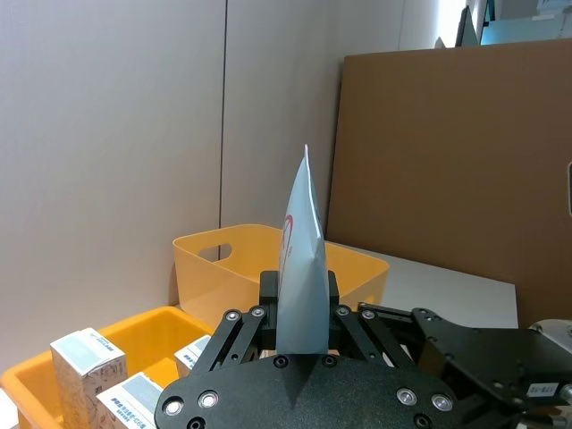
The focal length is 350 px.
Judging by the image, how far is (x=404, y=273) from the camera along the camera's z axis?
2.647ft

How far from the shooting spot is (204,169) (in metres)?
0.595

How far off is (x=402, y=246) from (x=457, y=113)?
1.117 ft

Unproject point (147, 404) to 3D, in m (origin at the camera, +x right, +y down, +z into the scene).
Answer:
(-0.096, 0.131, 0.243)

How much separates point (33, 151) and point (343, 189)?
0.740m

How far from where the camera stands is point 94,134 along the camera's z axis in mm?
425

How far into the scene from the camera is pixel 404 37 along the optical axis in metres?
1.315

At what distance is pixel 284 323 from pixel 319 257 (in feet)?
0.110

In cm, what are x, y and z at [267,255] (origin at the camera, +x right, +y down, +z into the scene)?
(-3.4, 7.5, 67.8)

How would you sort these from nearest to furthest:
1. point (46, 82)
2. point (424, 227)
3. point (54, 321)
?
1. point (46, 82)
2. point (54, 321)
3. point (424, 227)

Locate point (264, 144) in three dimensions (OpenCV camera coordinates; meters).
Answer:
(-0.042, -0.148, 0.725)

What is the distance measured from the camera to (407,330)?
23.1 cm

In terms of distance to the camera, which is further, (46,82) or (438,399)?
(46,82)

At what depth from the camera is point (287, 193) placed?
840 millimetres

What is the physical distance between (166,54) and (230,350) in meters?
0.468

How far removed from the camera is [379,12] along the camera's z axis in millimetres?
1073

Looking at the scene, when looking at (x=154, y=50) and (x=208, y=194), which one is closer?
(x=154, y=50)

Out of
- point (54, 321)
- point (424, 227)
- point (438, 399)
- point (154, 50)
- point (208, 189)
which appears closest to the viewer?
point (438, 399)

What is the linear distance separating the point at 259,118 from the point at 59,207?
1.319ft

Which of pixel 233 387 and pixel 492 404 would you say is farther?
pixel 492 404

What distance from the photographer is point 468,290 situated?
74.9 cm

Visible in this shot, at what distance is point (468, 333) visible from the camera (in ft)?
0.719

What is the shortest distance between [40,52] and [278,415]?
42.5cm
